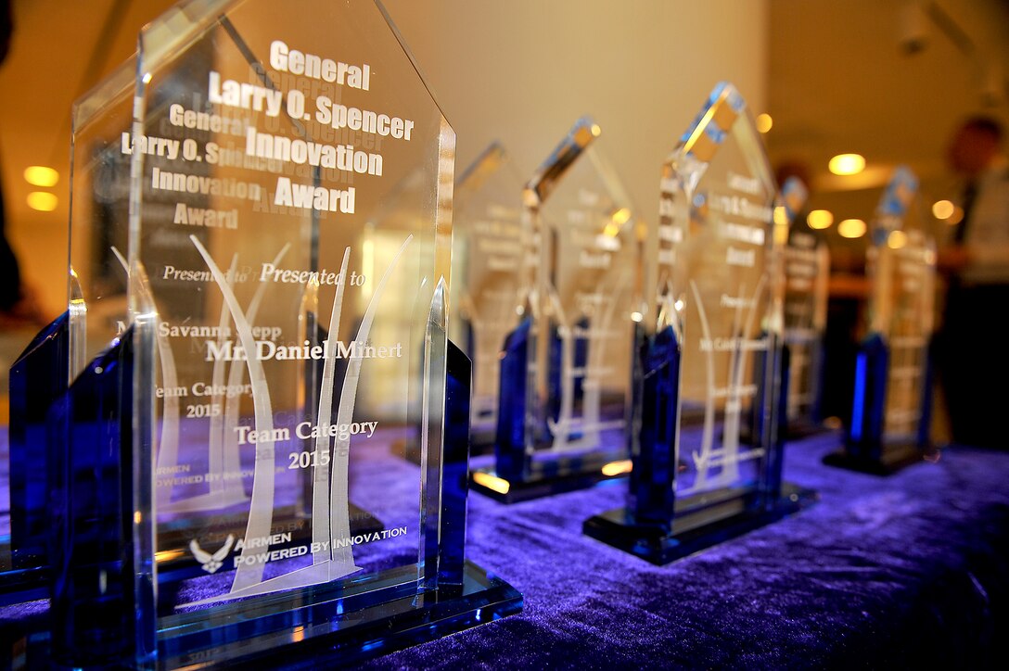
> Tell me the distance from the viewpoint to the blue glass trophy base at pixel <340, 625>. Use centimetres. Answer in a sentence.
From the lens, the blue glass trophy base at pixel <340, 625> is about 26.4 centimetres away.
> Give me the range from the camera to the spot at <771, 252>. Use centimetres. Answer in a sentence.
The spot at <771, 252> appears at a camera distance of 43.0 centimetres.
> Report the depth value at the spot at <398, 132>. Use centimetres. Answer in a sentence.
The camera sees the spot at <398, 132> at a depth of 28.1 centimetres.
> Which of the spot at <216, 283> and the glass award trophy at pixel <708, 350> is at the greater distance from the camera? Answer in a sentence.
When the spot at <216, 283> and the glass award trophy at pixel <708, 350> are compared by camera distance, the farther is the glass award trophy at pixel <708, 350>.
> What is the distance between the camera and the spot at <176, 193>? Use centimetres. Answer in a sentence.
In this image, the depth of the spot at <176, 193> is roughly 24.5 centimetres.
